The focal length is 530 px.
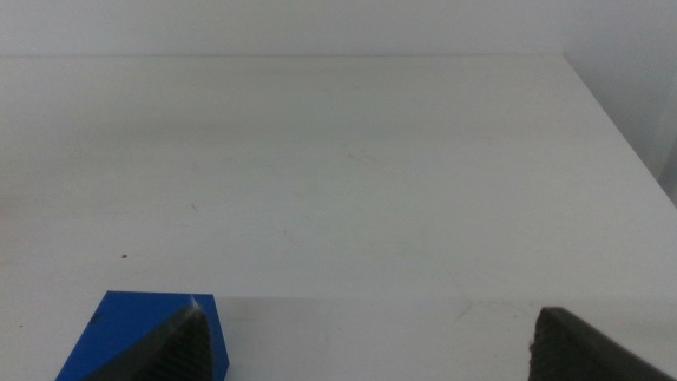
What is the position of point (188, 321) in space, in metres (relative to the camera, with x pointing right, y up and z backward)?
(-0.029, -0.025, -0.104)

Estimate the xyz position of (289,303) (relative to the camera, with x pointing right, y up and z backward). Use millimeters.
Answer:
(-29, -67, -313)

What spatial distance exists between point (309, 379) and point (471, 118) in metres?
0.313

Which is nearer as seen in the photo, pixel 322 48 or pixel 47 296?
pixel 47 296

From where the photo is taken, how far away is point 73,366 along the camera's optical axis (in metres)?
0.226

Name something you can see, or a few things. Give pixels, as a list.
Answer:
- blue cube [132, 340]

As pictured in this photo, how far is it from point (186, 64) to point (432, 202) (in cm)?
35.9

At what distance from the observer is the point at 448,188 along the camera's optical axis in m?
0.406

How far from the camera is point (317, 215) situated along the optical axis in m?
0.382

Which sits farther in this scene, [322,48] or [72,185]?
[322,48]

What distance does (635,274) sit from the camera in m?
0.325

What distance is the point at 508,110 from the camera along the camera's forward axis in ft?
1.676

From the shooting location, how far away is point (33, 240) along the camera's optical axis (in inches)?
14.38

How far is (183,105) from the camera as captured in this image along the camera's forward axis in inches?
20.83

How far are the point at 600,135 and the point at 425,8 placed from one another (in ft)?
0.785

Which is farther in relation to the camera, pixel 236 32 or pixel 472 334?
pixel 236 32

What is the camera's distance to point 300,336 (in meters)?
0.294

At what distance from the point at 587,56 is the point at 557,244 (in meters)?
0.362
